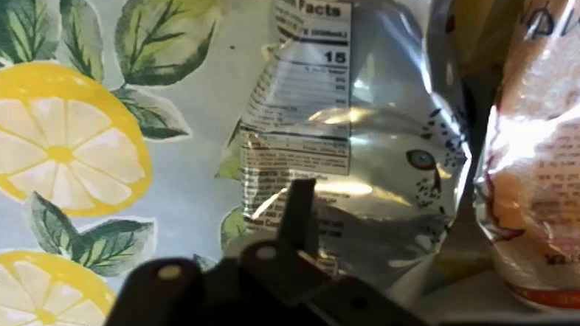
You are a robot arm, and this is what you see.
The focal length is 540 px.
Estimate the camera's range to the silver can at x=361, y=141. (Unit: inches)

7

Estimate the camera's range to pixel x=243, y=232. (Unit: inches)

10

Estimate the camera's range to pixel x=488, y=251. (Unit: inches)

9

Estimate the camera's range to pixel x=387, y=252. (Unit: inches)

8

